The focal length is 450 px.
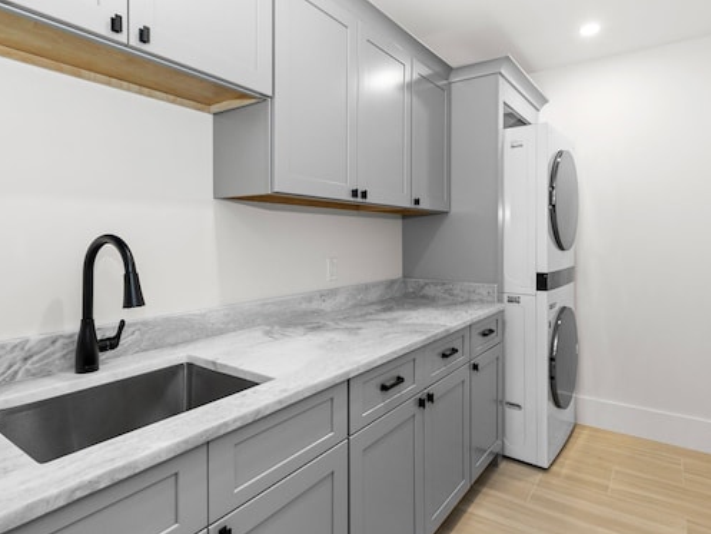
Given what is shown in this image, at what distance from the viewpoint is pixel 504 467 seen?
2.51m

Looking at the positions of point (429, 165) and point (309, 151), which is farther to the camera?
point (429, 165)

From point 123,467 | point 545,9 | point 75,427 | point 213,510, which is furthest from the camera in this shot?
point 545,9

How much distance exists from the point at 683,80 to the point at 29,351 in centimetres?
350

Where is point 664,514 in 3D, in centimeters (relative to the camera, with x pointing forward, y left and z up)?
(207, -145, -116)

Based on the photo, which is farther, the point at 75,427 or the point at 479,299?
the point at 479,299

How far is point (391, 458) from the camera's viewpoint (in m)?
1.50

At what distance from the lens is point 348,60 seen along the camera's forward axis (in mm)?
1888

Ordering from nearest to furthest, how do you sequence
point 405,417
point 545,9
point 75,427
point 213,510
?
point 213,510
point 75,427
point 405,417
point 545,9

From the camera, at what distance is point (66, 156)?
1341 mm

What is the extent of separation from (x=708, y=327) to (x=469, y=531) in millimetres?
1949

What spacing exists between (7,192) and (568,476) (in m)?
2.74

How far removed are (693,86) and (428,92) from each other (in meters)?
1.64

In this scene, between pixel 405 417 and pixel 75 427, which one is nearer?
pixel 75 427

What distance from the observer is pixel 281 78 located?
1.59m

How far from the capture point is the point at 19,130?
125 centimetres

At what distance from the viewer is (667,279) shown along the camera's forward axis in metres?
2.80

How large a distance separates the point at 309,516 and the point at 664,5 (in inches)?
112

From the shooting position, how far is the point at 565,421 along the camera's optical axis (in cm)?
276

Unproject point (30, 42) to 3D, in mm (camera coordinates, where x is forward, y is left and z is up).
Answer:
(1183, 825, 569)

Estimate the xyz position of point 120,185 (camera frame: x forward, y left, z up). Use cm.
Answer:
(148, 75, 26)

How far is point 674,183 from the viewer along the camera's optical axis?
9.09ft

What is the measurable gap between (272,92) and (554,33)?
1.92m
